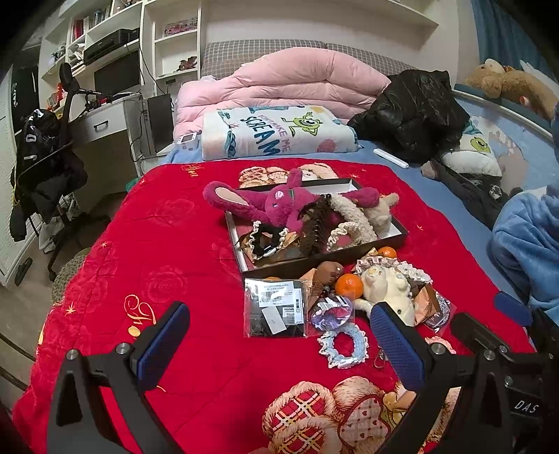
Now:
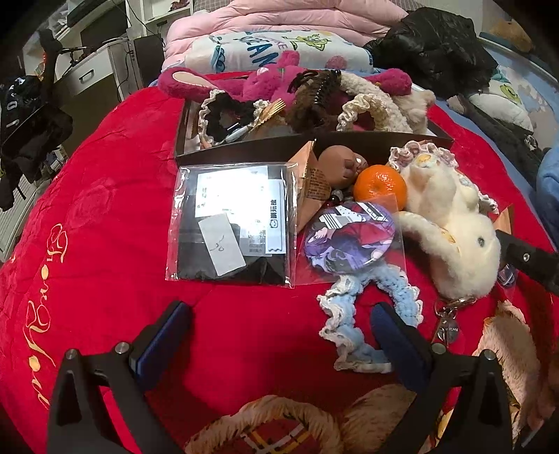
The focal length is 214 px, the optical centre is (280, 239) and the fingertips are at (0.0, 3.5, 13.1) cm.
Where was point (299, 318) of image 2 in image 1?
[310, 349]
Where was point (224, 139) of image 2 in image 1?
[262, 256]
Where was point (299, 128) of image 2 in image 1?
[307, 255]
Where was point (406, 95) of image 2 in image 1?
[375, 207]
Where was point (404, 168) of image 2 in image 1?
[363, 272]
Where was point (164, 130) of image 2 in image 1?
[206, 228]
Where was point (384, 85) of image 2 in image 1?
[360, 201]
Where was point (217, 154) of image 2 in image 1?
[264, 271]
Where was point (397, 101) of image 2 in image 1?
[367, 213]
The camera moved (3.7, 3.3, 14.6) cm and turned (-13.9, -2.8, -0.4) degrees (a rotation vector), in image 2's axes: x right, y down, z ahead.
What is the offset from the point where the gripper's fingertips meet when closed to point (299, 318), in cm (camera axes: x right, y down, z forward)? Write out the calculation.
In image 1: (310, 349)
Lens distortion: too large to triangulate
Depth ≈ 10.3 cm
Right of the camera ≈ 1.0 cm
Down from the camera ≈ 4.0 cm
From the fingertips = (right, down, depth) - fingertips = (1.0, 4.0, 10.3) - (0.0, 3.5, 13.1) = (1.0, 0.5, -2.8) cm
Between the fingers? maybe
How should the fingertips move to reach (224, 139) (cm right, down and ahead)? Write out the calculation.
In image 1: (262, 256)
Lens distortion: too large to triangulate
Depth ≈ 16.4 cm
Right of the camera ≈ -4.8 cm
Down from the camera ≈ -8.5 cm
From the fingertips = (right, down, depth) - fingertips = (-4.8, -8.5, 16.4) - (0.0, 3.5, 13.1) = (-4.8, -12.0, 3.3) cm
Between the fingers? no
